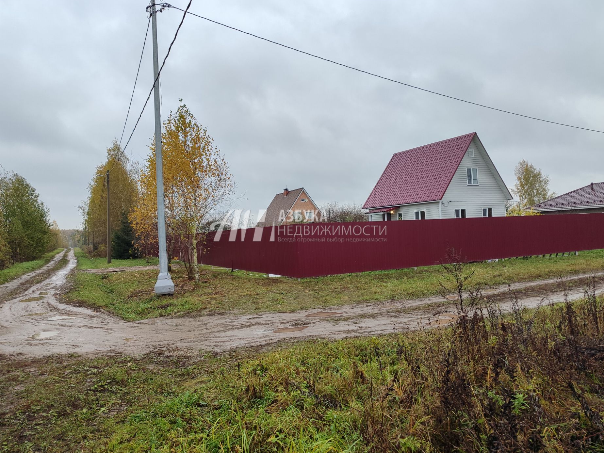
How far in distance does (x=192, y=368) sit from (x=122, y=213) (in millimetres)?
31029

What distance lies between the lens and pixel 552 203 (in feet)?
124

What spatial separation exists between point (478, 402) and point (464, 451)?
1.06ft

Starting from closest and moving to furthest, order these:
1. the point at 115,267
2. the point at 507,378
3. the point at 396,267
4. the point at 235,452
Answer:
the point at 235,452 < the point at 507,378 < the point at 396,267 < the point at 115,267

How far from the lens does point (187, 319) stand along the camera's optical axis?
26.8 feet

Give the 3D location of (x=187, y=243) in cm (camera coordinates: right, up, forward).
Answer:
(-446, -65, 1446)

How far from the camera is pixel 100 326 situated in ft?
25.9

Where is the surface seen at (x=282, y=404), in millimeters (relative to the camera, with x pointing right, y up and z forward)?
(-171, -1530, 3215)

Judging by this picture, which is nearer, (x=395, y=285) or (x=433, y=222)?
(x=395, y=285)

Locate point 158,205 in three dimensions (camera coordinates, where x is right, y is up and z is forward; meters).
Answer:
(-3.98, 0.59, 10.35)

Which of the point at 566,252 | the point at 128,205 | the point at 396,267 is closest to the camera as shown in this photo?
the point at 396,267

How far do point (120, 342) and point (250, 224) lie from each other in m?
27.7

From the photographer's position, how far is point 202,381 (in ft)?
13.7

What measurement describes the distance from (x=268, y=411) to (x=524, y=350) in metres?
2.37

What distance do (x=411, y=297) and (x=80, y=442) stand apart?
812 centimetres

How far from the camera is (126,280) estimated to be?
628 inches

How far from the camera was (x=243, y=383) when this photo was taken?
12.3ft

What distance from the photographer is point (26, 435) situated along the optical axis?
3.17m

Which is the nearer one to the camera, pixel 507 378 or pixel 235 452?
pixel 235 452

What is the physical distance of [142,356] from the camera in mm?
5467

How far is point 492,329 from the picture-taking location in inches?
169

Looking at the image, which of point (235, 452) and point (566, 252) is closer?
point (235, 452)

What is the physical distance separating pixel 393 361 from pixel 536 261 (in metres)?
15.9
